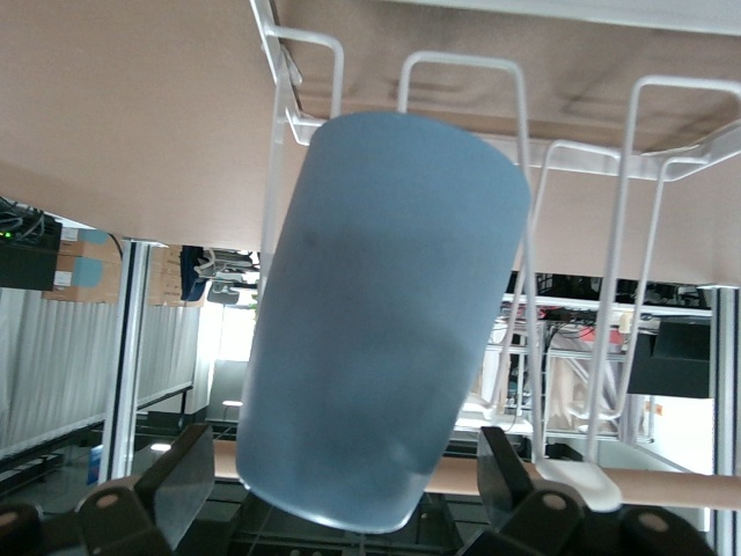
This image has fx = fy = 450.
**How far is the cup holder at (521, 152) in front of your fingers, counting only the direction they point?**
For the fingertips to be even with the cup holder at (521, 152), the arm must advance 0.047 m.

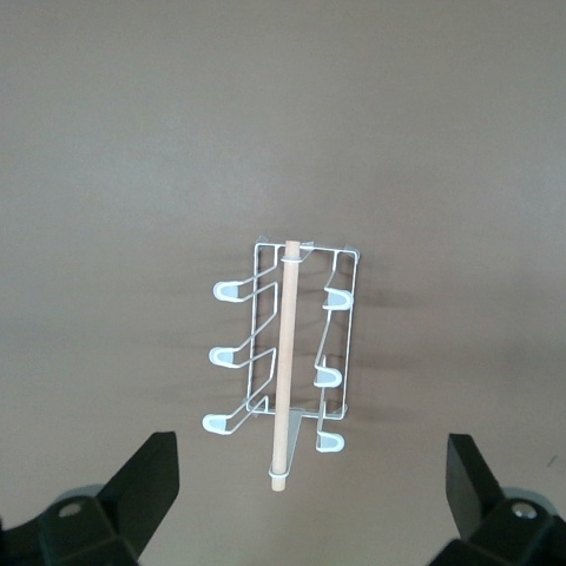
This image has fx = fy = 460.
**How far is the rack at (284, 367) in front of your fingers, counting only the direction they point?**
For the fingertips to be even with the rack at (284, 367), the arm must advance 0.272 m.

